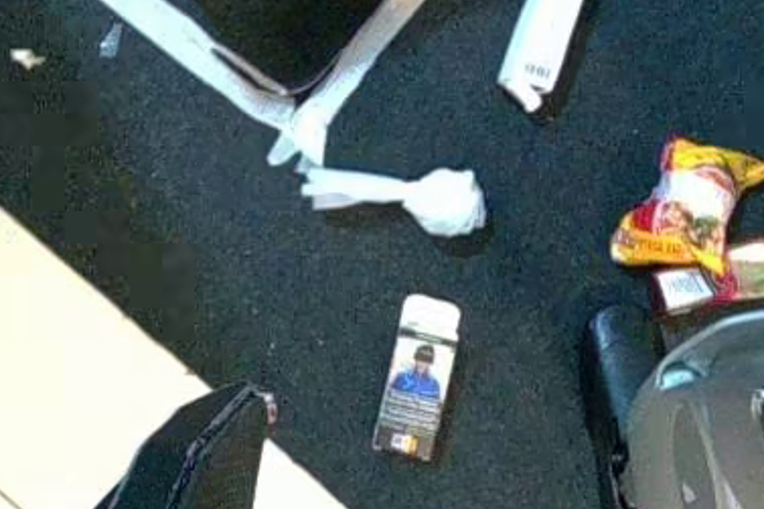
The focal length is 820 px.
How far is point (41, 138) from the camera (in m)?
0.657
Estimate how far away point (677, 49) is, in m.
0.641
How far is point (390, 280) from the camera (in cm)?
65.2
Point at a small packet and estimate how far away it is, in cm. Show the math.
Pixel: (677, 226)
Opposite edges: (664, 264), (718, 148)
Apparent size = sqrt((718 - 664)^2 + (264 - 148)^2) = 128 px
Real size ≈ 9.5 cm
Depth = focal length * real size / apparent size = 820 * 9.5 / 128 = 60.9 cm
